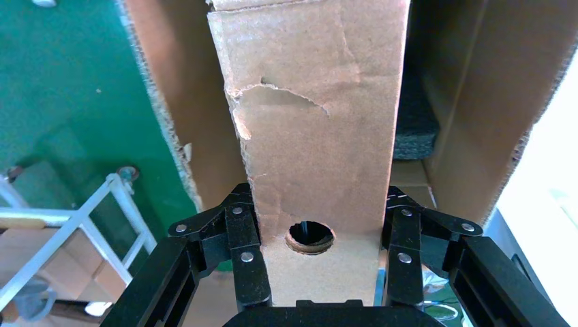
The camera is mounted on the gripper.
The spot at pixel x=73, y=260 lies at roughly 44.4 inches from the camera.
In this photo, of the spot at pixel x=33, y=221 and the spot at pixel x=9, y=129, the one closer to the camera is the spot at pixel x=33, y=221.
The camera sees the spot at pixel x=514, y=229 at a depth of 32.5 inches.
